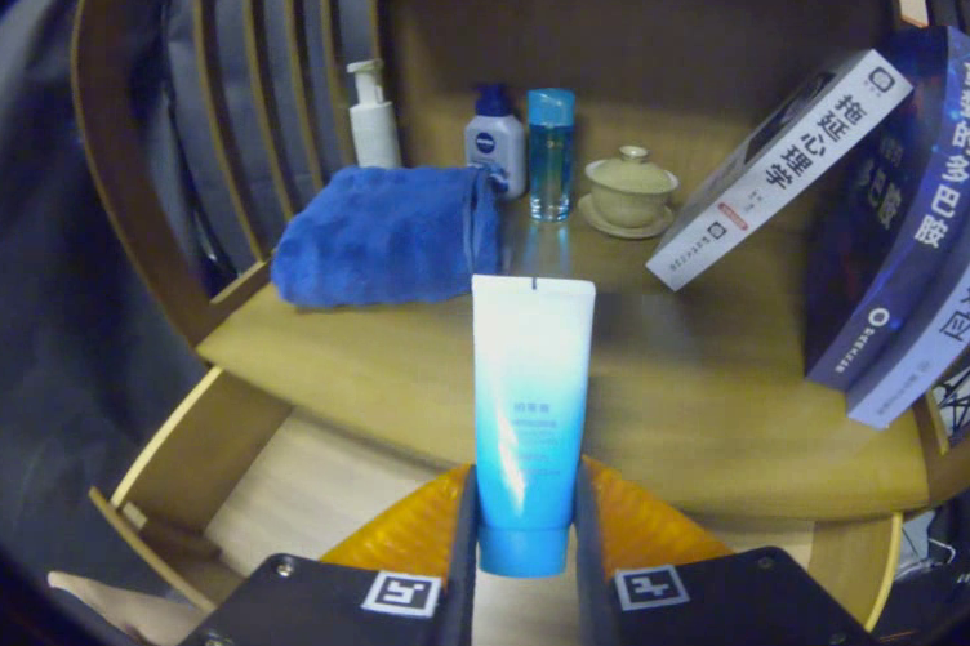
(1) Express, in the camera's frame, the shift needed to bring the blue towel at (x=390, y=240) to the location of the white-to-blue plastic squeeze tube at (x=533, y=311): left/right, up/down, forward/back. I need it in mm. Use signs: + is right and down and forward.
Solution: [94, 49, -150]
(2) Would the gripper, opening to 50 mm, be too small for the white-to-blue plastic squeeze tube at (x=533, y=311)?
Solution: No
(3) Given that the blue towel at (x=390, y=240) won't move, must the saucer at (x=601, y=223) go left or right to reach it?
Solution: left
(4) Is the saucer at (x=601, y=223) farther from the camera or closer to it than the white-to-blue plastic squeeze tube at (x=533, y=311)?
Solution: farther
